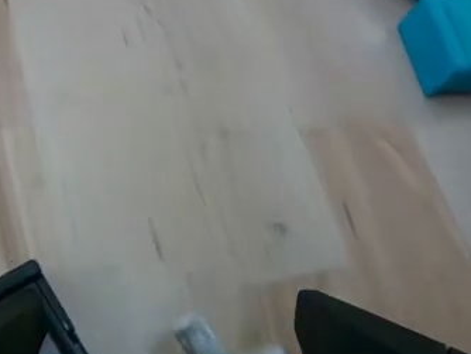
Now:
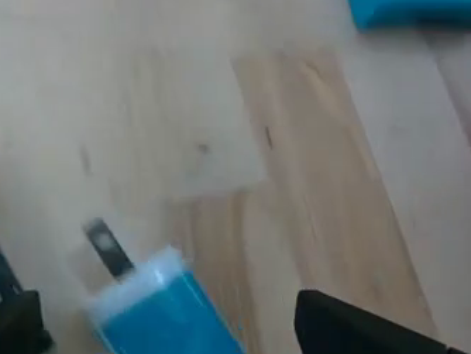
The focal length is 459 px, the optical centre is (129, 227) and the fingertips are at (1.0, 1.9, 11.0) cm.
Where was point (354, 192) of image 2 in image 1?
[447, 271]
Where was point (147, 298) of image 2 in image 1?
out of view
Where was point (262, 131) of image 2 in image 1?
[341, 208]
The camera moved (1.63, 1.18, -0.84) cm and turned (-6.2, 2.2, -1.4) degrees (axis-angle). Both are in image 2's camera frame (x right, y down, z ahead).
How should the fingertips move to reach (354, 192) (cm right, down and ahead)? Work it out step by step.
In image 1: (447, 271)
Lens distortion: small
With the camera's turn undone = (447, 271) rotated by (6.2, -2.2, 1.4) degrees = (419, 228)
Shift in x = 419 - 354 = 65 px
Pixels from centre = 419 - 129 = 290 px
Depth = (focal length × move right - pixels from centre × move ahead) / shift = (459 × 1.63 - 290 × (-0.84)) / 65 = (748.17 - (-243.6)) / 65 = 991.77 / 65 = 15.3 cm
Right of the camera = (x - centre x) × depth / focal length = (354 - 129) × 15.3 / 459 = 7.5 cm
Down from the camera = (y - centre y) × depth / focal length = (192 - 227) × 15.3 / 459 = -1.2 cm
Offset = (right, down, depth) - fingertips = (7.5, -1.2, 15.3) - (1.0, 1.9, 11.0) = (6.5, -3.1, 4.3) cm
Would the fingertips close on that exact spot? no
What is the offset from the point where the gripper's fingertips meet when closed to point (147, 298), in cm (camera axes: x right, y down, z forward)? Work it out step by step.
In image 1: out of view, so can't triangulate
Estimated depth ≈ 11.4 cm
Right of the camera = (x - centre x) × depth / focal length = (147 - 129) × 11.4 / 459 = 0.4 cm
Down from the camera = (y - centre y) × depth / focal length = (298 - 227) × 11.4 / 459 = 1.8 cm
Offset = (right, down, depth) - fingertips = (0.4, 1.8, 11.4) - (1.0, 1.9, 11.0) = (-0.6, -0.1, 0.4) cm
Would the fingertips close on that exact spot? yes
